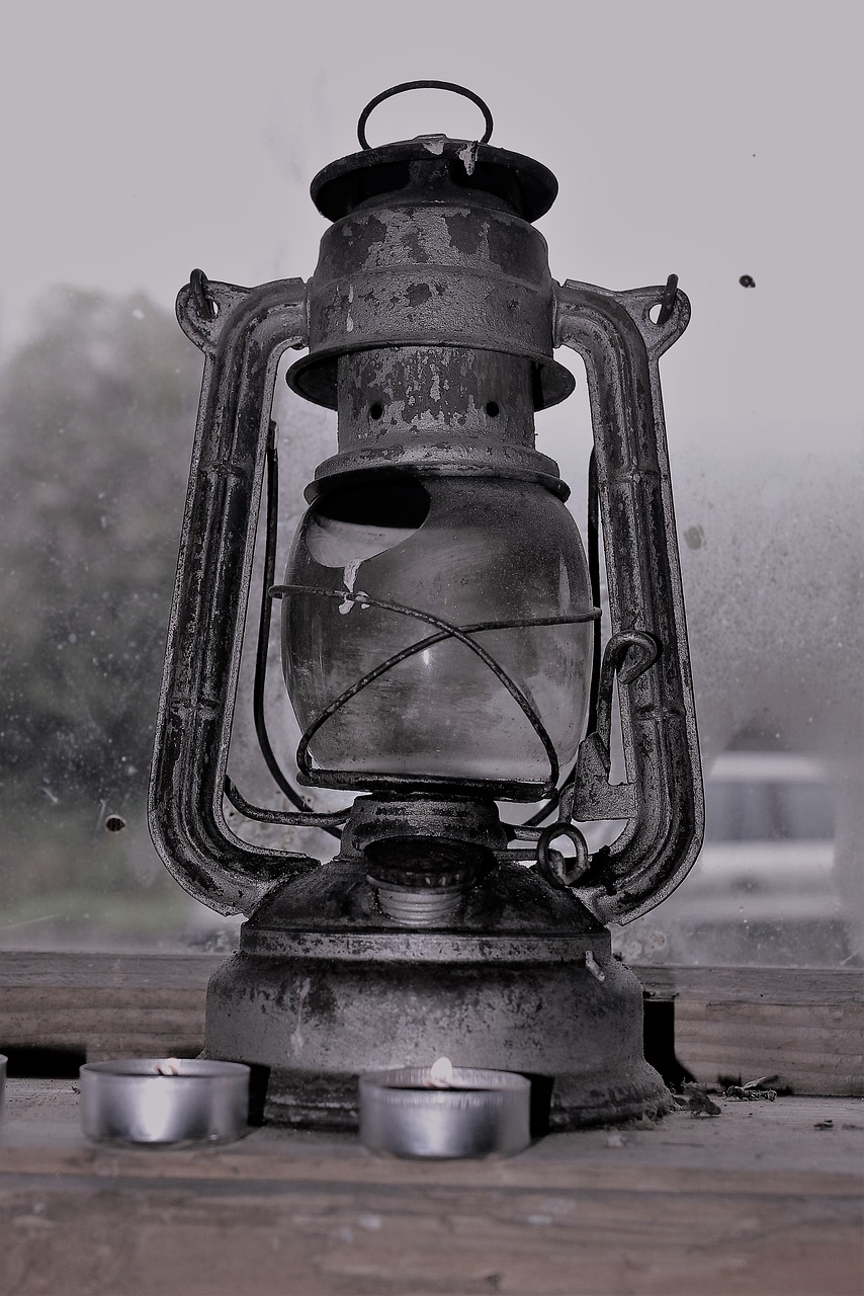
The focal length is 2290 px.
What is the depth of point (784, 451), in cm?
73.0
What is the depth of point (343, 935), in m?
0.54
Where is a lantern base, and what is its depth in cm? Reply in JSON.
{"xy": [434, 1000], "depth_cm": 53.1}
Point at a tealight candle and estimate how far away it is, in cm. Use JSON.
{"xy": [444, 1111], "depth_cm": 48.9}
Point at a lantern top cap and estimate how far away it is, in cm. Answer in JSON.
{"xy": [435, 161], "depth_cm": 59.1}
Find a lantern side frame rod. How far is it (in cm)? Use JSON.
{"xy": [638, 601], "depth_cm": 59.7}
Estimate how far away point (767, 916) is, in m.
0.71
